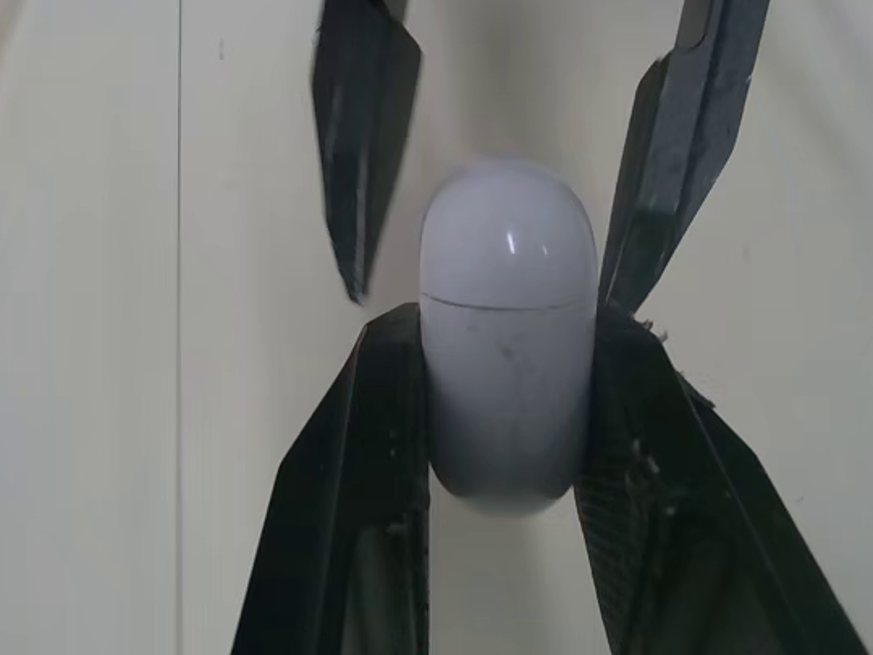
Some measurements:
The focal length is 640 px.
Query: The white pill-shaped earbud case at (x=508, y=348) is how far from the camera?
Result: 6.9 cm
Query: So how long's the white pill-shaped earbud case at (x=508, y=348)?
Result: 4.1 cm
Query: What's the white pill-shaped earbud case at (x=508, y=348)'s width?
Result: 2.0 cm
